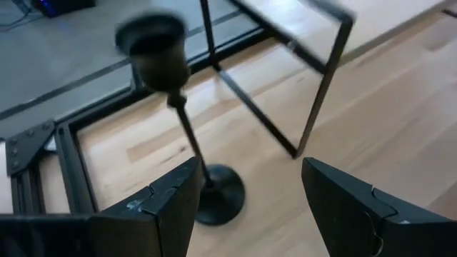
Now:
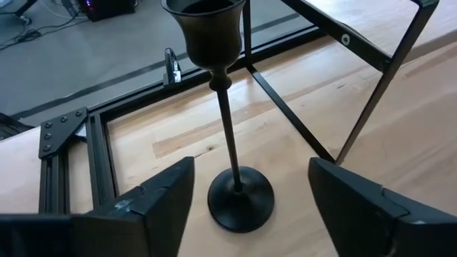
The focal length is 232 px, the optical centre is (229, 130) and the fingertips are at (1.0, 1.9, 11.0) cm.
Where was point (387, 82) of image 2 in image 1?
[326, 86]
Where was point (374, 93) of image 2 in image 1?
[318, 94]
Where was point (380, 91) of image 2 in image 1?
[323, 93]
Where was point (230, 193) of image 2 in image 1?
[203, 190]
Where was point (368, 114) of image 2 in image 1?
[317, 111]
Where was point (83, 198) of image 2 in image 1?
[59, 210]
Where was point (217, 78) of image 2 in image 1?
[173, 99]
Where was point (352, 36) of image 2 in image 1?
[296, 44]
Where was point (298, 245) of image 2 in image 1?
[268, 231]
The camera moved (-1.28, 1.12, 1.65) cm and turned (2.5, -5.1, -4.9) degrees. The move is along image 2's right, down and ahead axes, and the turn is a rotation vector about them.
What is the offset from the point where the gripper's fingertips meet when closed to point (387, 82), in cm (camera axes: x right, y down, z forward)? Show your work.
Same point in image 1: (326, 86)
Lens distortion: small
Corrected for the turn = (326, 86) rotated by (-2.5, 5.1, 4.9) degrees = (354, 104)
Shift in x = 354 − 387 = -33 px
Pixels from centre = 354 − 229 = 125 px
Depth = (focal length × move right − pixels from centre × move ahead) / shift = (232 × (-1.28) − 125 × 1.65) / (-33) = (-296.96 − 206.25) / (-33) = -503.21 / (-33) = 15.2 cm
Right of the camera = (x − centre x) × depth / focal length = (387 − 229) × 15.2 / 232 = 10.4 cm
Down from the camera = (y − centre y) × depth / focal length = (82 − 130) × 15.2 / 232 = -3.1 cm
From the fingertips = (right, down, depth) − fingertips = (10.4, -3.1, 15.2) − (1.0, 1.9, 11.0) = (9.4, -5.0, 4.2) cm
Would closing now pinch that exact spot? no
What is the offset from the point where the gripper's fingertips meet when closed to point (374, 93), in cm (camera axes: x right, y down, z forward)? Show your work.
Same point in image 1: (318, 94)
Lens distortion: small
Corrected for the turn = (318, 94) rotated by (-2.5, 5.1, 4.9) degrees = (344, 112)
Shift in x = 344 − 374 = -30 px
Pixels from centre = 344 − 229 = 115 px
Depth = (focal length × move right − pixels from centre × move ahead) / shift = (232 × (-1.28) − 115 × 1.65) / (-30) = (-296.96 − 189.75) / (-30) = -486.71 / (-30) = 16.2 cm
Right of the camera = (x − centre x) × depth / focal length = (374 − 229) × 16.2 / 232 = 10.1 cm
Down from the camera = (y − centre y) × depth / focal length = (93 − 130) × 16.2 / 232 = -2.6 cm
From the fingertips = (right, down, depth) − fingertips = (10.1, -2.6, 16.2) − (1.0, 1.9, 11.0) = (9.1, -4.5, 5.2) cm
Would closing now pinch that exact spot? no
